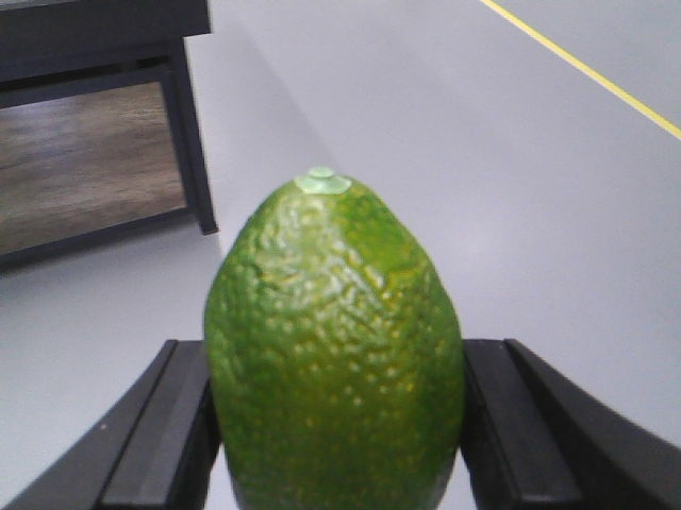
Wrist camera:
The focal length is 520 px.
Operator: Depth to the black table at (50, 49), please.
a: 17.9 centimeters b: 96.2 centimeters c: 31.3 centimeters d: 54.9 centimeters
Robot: b
